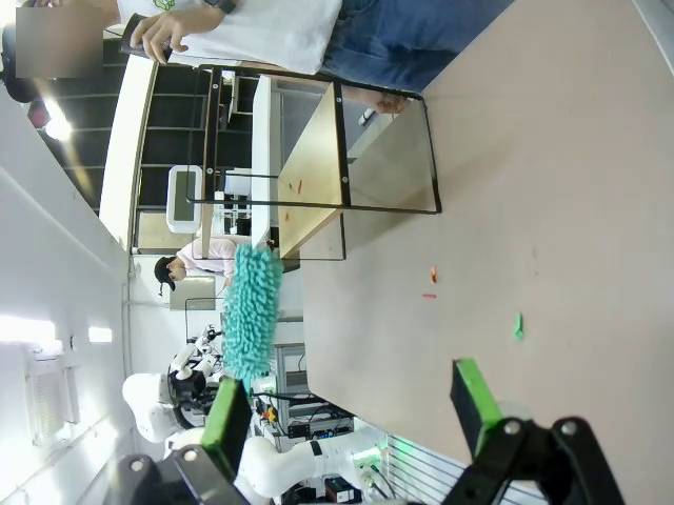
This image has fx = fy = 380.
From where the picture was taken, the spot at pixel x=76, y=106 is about 4.484m away.
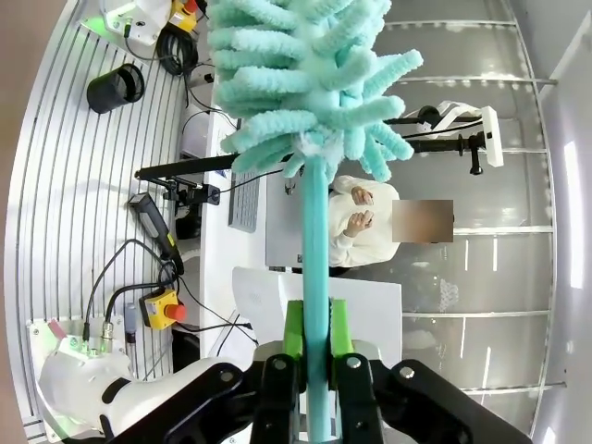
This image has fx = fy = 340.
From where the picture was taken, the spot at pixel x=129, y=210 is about 0.693m away.
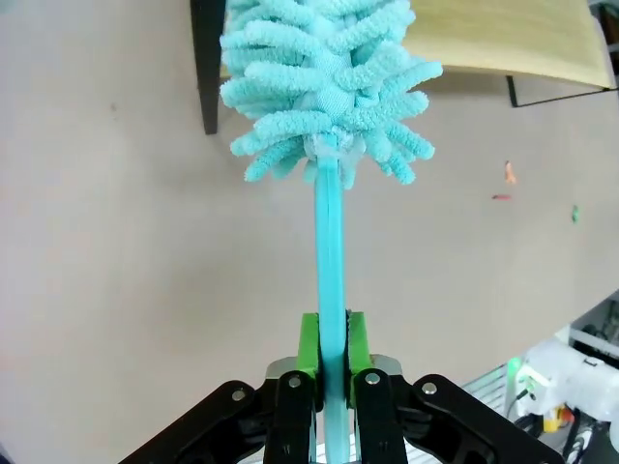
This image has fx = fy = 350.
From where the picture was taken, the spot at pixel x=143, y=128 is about 0.298m away.
